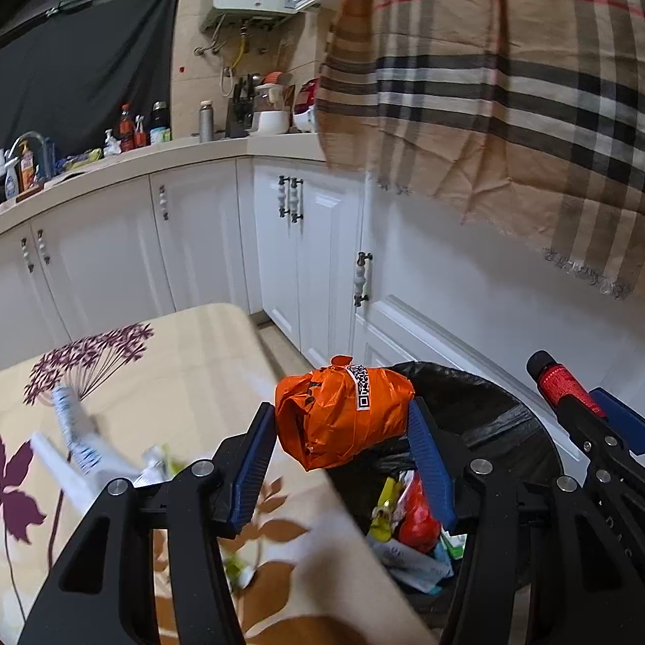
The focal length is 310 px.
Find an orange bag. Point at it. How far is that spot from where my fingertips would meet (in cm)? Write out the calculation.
Where the fingertips would meet: at (340, 412), depth ≈ 13.1 cm
Orange bag: at (341, 408), depth ≈ 10.4 cm
Ahead = object depth - fingertip depth = 10.4 - 13.1 = -2.7 cm
Right of the fingertips ≈ 0.0 cm
Down from the fingertips ≈ -0.9 cm
Straight-line distance = √(ahead² + right² + down²) = √((-2.7)² + 0.0² + (-0.9)²) = 2.8 cm
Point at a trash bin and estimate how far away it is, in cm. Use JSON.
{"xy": [467, 406], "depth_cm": 34.6}
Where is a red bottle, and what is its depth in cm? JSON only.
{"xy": [126, 124], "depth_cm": 88.8}
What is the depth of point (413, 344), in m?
0.56
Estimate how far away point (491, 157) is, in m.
0.26
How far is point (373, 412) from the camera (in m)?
0.11
